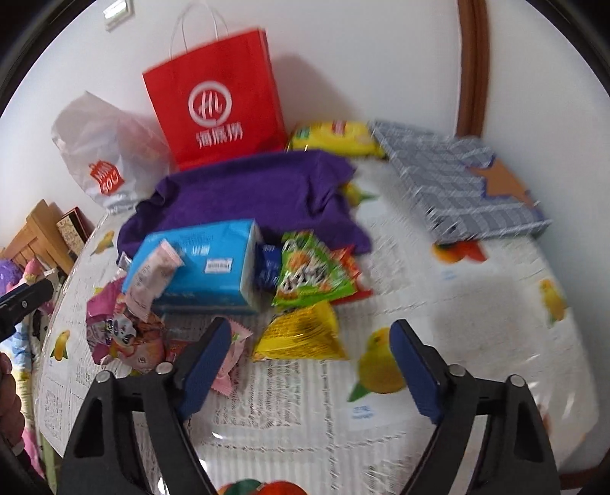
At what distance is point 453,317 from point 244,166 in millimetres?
406

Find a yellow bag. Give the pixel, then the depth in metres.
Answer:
[336, 139], 0.405 metres

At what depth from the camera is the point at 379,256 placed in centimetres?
26.0

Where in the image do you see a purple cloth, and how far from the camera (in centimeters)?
(248, 198), 36.0 centimeters

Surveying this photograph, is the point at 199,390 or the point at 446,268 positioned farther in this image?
the point at 446,268

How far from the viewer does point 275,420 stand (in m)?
0.157

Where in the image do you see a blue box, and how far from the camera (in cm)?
[208, 267], 19.9 cm

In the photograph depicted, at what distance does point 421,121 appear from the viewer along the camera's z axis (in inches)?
18.41

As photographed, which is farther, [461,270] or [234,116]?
[234,116]

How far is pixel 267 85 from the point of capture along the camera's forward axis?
300 millimetres

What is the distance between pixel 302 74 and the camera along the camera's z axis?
0.387m

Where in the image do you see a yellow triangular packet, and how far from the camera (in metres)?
(305,335), 0.165 metres

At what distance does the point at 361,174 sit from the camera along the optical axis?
0.374m

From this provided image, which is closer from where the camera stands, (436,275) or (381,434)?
(381,434)

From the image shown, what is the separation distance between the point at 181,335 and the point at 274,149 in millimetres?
345

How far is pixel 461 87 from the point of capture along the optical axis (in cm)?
37.5

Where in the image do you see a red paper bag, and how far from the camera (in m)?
(221, 99), 0.312 m

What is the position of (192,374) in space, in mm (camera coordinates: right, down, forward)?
(-41, 41, 68)

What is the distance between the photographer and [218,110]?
32.7 cm

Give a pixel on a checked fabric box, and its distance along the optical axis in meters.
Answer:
[469,190], 0.297 meters

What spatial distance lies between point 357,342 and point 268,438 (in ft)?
0.382

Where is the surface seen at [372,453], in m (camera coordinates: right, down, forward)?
(0.049, 0.152, 0.132)

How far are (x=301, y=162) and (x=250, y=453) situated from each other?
0.418m
